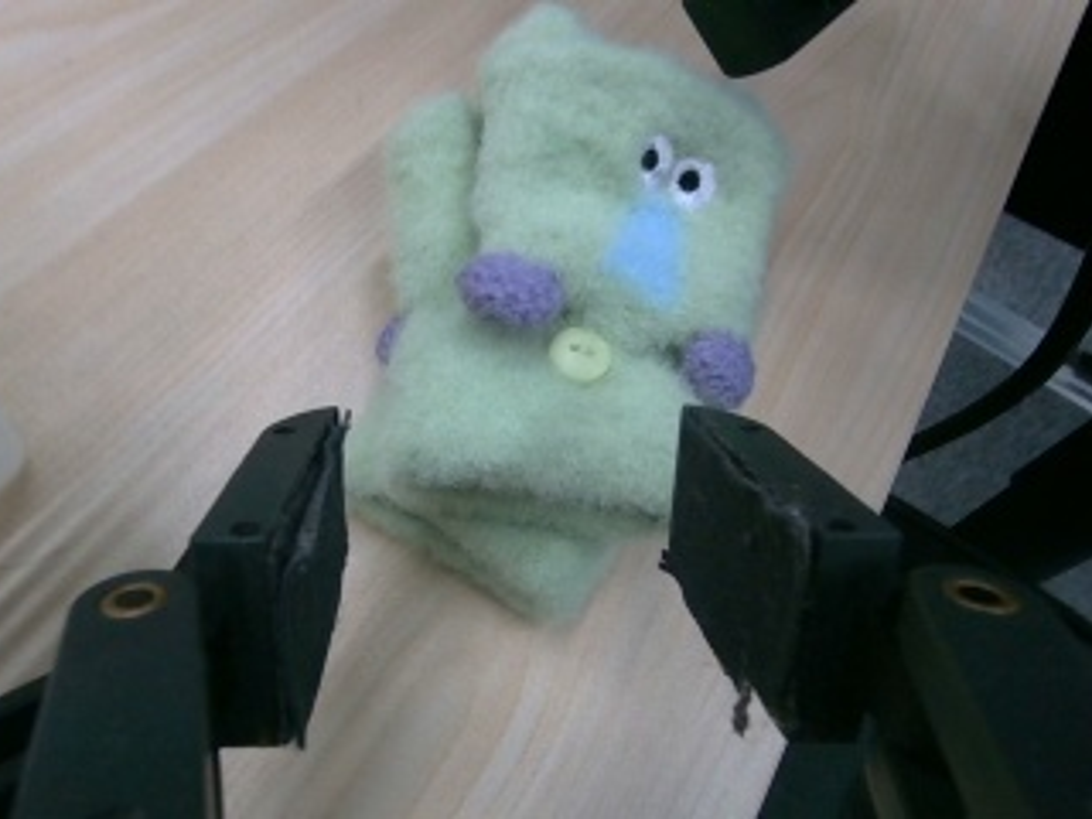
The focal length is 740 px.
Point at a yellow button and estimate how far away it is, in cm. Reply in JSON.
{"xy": [581, 353], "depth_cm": 13.4}
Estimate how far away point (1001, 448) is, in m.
1.071
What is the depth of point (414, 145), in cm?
15.3
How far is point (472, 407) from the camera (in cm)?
12.7
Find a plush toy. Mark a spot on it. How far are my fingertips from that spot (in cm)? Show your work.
Where the fingertips would meet: at (517, 459), depth ≈ 11.4 cm
Plush toy: at (588, 185), depth ≈ 13.9 cm
Forward = object depth - fingertip depth = 13.9 - 11.4 = 2.5 cm
Right of the fingertips ≈ 1.6 cm
Down from the fingertips ≈ -5.0 cm
Total distance = √(forward² + right² + down²) = √(2.5² + 1.6² + (-5.0)²) = 5.8 cm
